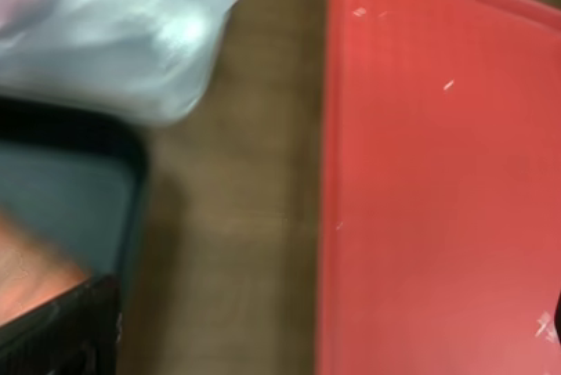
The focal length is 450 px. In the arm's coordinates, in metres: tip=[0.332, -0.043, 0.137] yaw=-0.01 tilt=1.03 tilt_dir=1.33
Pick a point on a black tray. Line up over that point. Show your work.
Black tray: at (49, 159)
Going straight down, the gripper lands at: (229, 354)
Error right in the picture ≈ -0.103 m
Error up in the picture ≈ 0.083 m
Picture right, in the arm's axes = (cos(yaw), sin(yaw)) = (cos(-0.01), sin(-0.01)) = (1.000, -0.010)
Picture up, in the arm's axes = (-sin(yaw), cos(yaw)) = (0.010, 1.000)
Move = error right × picture right + error up × picture up = -0.103 × (1.000, -0.010) + 0.083 × (0.010, 1.000) = (-0.102, 0.084) m
Goal = tip + move = (0.332, -0.043) + (-0.102, 0.084) = (0.230, 0.041) m
Length of the move = √((-0.102)² + 0.084²) = 0.132 m
Lined up before moving (within 0.02 m)? 0.132 ≥ 0.02, so no
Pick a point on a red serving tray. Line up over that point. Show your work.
Red serving tray: at (495, 194)
Going straight down, the gripper lands at: (229, 354)
Error right in the picture ≈ 0.173 m
Error up in the picture ≈ 0.111 m
Picture right, in the arm's axes = (cos(yaw), sin(yaw)) = (cos(-0.01), sin(-0.01)) = (1.000, -0.010)
Picture up, in the arm's axes = (-sin(yaw), cos(yaw)) = (0.010, 1.000)
Move = error right × picture right + error up × picture up = 0.173 × (1.000, -0.010) + 0.111 × (0.010, 1.000) = (0.174, 0.109) m
Goal = tip + move = (0.332, -0.043) + (0.174, 0.109) = (0.506, 0.066) m
Length of the move = √(0.174² + 0.109²) = 0.205 m
Lined up before moving (within 0.02 m)? 0.205 ≥ 0.02, so no
